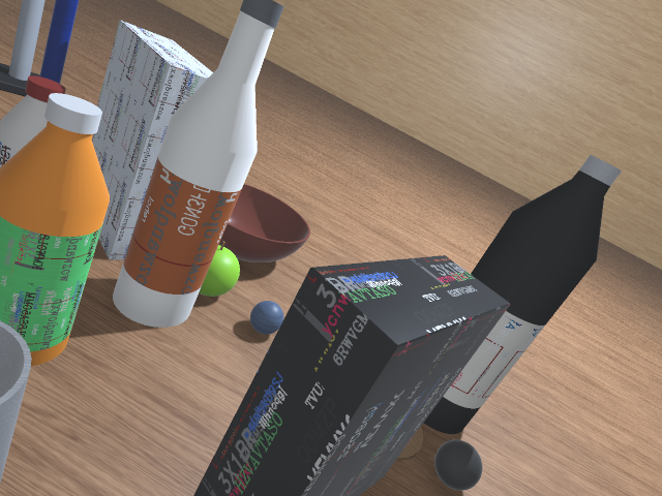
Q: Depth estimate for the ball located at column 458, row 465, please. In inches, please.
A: Seen from the camera, the ball located at column 458, row 465 lies at a depth of 16.2 in.
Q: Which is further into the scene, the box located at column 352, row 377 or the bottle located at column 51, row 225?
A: Of the box located at column 352, row 377 and the bottle located at column 51, row 225, the camera is farther from the bottle.
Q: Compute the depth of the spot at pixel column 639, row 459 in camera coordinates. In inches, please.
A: The spot at pixel column 639, row 459 has a depth from the camera of 25.4 in.
